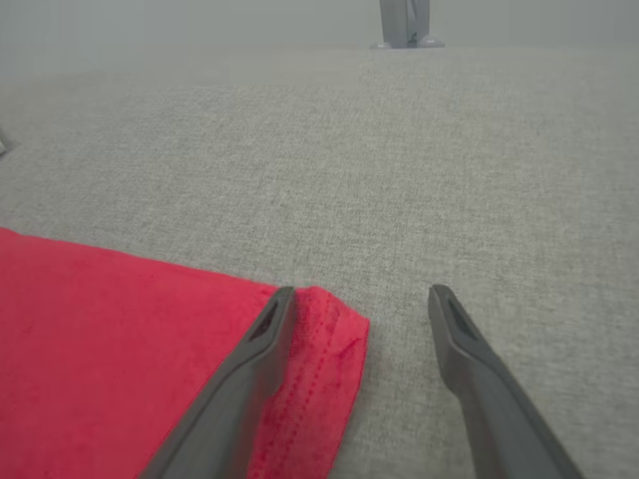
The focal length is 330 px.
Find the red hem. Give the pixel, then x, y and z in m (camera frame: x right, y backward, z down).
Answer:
[331, 346], at (0.003, -0.100, 0.033)

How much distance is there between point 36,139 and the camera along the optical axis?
0.807ft

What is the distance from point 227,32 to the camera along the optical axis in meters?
0.570

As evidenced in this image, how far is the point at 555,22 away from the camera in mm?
407

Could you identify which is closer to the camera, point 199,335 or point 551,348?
point 551,348

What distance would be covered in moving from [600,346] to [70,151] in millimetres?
287

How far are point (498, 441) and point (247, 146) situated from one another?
0.171 m

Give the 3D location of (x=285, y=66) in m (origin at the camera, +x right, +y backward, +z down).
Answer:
(-0.023, -0.240, -0.120)

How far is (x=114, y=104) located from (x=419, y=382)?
0.278 m

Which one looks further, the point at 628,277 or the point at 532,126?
the point at 532,126

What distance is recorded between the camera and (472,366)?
0.069 meters

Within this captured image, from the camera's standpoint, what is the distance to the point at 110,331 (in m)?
0.125

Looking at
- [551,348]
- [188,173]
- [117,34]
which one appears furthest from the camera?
[117,34]

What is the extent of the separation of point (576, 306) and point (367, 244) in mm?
74

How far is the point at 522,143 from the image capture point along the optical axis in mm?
145

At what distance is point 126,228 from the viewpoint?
16.2 centimetres

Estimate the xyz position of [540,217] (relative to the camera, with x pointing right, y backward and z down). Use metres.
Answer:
(0.085, -0.118, -0.009)

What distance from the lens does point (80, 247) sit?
156 mm
